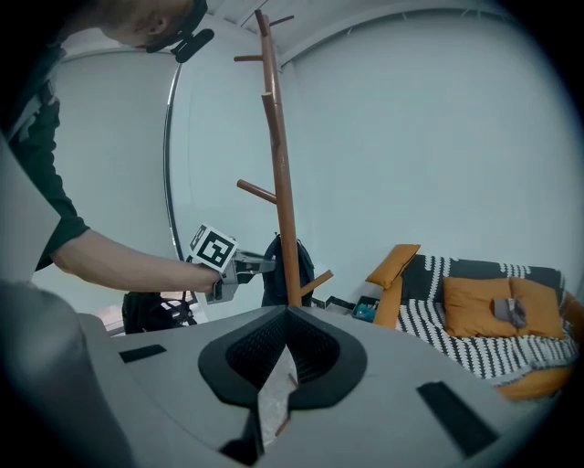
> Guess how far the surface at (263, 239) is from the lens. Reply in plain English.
Maybe 101.1 cm.
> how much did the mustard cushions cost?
Can't tell the price of the cushions from a photo.
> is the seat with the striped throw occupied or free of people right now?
It's free, nobody is sitting on it.
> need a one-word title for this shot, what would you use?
Coatrack
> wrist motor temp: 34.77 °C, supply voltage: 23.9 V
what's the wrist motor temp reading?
The wrist motor temp reads 34.77 °C.
